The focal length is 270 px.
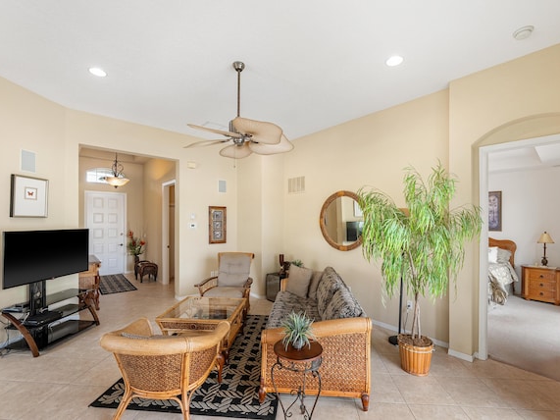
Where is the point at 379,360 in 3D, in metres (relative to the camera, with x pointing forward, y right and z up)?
(2.80, 1.06, -1.61)

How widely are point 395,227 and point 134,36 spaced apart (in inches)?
110

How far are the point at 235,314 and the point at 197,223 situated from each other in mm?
2538

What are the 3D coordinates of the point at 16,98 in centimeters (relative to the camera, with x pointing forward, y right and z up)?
(324, -309, 131)

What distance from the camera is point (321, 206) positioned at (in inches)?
182

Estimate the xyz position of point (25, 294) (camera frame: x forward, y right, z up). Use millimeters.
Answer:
(3405, -3128, -1049)

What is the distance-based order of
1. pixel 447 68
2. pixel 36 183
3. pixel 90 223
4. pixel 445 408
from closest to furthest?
pixel 445 408, pixel 447 68, pixel 36 183, pixel 90 223

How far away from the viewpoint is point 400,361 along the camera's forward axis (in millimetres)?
2735

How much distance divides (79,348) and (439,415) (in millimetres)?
3727

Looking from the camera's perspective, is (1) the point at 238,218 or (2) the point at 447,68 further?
(1) the point at 238,218

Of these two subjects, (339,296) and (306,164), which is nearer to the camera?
(339,296)

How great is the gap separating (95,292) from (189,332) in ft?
8.20

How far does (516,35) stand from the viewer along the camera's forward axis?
2.16m

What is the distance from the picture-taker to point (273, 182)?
17.1 feet

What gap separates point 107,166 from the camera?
7421 mm

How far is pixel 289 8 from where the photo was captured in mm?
1940

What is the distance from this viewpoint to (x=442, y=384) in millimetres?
2368

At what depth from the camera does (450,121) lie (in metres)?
2.90

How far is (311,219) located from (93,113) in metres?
3.77

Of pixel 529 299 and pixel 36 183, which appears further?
pixel 529 299

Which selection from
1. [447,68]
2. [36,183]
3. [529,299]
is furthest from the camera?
[529,299]

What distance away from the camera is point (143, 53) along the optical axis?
2540 mm

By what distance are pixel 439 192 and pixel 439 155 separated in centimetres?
99
